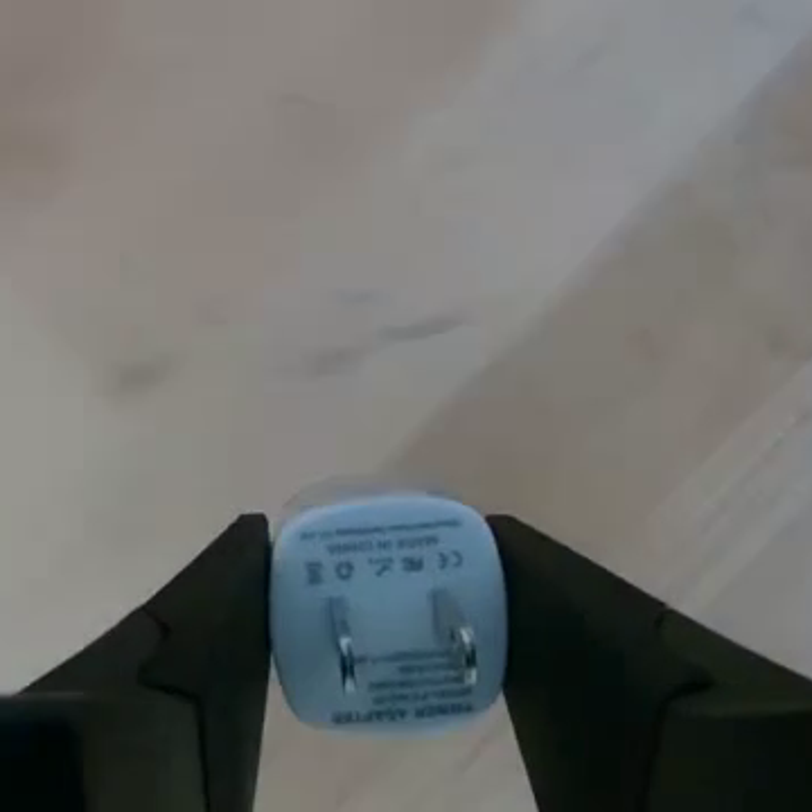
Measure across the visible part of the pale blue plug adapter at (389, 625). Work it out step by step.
Real span ≈ 2.9 cm
Edge pixels: (389, 492), (389, 731)
Span in pixels = 731 − 492 = 239 px
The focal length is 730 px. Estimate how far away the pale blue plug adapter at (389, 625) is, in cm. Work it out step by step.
Depth = focal length × real span / span in pixels = 730 × 2.9 / 239 = 8.9 cm
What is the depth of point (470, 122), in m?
0.146
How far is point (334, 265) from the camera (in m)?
0.148
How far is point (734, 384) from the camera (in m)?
0.147
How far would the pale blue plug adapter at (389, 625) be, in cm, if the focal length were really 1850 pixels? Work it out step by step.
Depth = focal length × real span / span in pixels = 1850 × 2.9 / 239 = 22.4 cm
